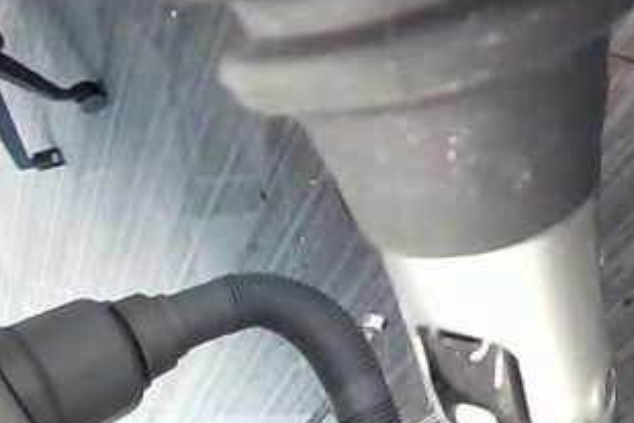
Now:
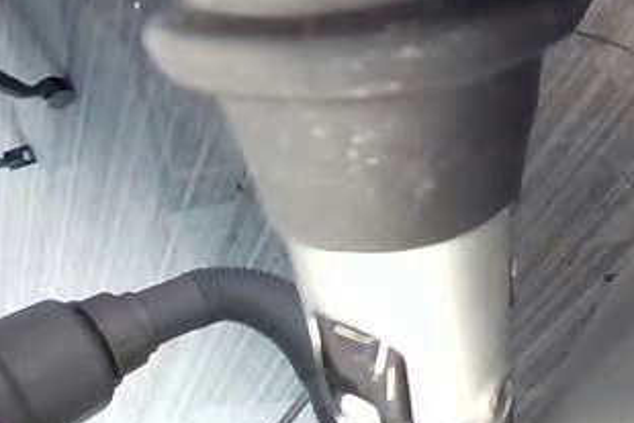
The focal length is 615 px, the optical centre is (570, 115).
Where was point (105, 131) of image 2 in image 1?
[134, 136]
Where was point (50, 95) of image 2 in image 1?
[83, 98]
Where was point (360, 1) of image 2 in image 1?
moved
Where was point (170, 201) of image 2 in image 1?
[194, 207]
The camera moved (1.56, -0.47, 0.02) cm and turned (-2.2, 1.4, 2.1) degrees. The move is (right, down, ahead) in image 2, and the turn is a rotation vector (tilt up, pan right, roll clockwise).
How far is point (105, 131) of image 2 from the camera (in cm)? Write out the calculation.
In image 1: (134, 136)
Lens distortion: small
Without the rotation = (134, 136) rotated by (2.2, -1.4, -2.1) degrees = (112, 129)
Parallax in x = 112 - 105 = 7 px, too small to triangulate
Depth by eye ≈ 124.0 cm
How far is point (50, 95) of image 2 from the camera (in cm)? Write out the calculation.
In image 1: (83, 98)
Lens distortion: small
Without the rotation = (83, 98) rotated by (2.2, -1.4, -2.1) degrees = (57, 92)
Parallax in x = 57 - 50 = 7 px, too small to triangulate
Depth by eye ≈ 124.4 cm
